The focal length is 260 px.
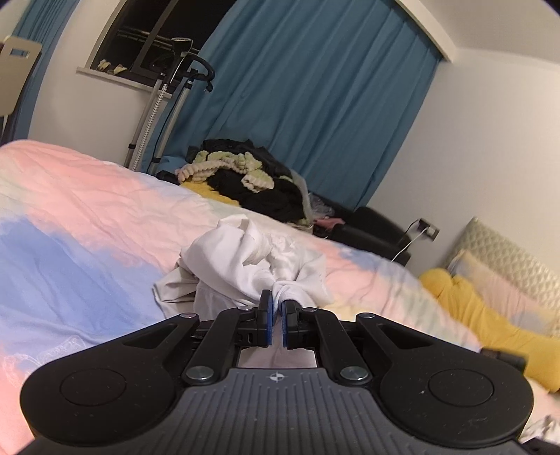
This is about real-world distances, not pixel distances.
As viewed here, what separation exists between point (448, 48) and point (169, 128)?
2.33 m

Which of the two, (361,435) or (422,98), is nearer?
(361,435)

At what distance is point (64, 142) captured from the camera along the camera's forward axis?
1184mm

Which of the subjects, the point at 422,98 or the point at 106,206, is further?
the point at 422,98

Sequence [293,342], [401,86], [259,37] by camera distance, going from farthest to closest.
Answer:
[401,86], [259,37], [293,342]

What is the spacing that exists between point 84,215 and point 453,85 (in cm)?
244.9

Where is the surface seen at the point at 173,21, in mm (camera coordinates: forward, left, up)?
(1161, 660, 1367)

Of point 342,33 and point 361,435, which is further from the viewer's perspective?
point 342,33

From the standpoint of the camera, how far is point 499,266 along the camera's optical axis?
0.99 m

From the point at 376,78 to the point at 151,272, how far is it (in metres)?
2.01

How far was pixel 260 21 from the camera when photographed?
1213 millimetres

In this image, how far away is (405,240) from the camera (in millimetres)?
1622

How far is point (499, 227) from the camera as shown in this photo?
1128 mm

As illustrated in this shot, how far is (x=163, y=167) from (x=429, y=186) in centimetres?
174.9

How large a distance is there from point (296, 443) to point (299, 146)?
180.2cm

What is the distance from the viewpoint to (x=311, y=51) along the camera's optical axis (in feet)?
4.64

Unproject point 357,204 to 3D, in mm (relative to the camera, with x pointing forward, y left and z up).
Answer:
(2167, -695, 256)

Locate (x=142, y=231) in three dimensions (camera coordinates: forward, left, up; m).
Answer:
(0.406, 0.227, 0.005)

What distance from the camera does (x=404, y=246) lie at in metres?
1.62

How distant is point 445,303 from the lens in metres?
0.96

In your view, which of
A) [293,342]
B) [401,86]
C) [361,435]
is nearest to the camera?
[361,435]

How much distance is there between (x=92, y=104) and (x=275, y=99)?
118.2 cm

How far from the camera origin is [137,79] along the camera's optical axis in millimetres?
1256
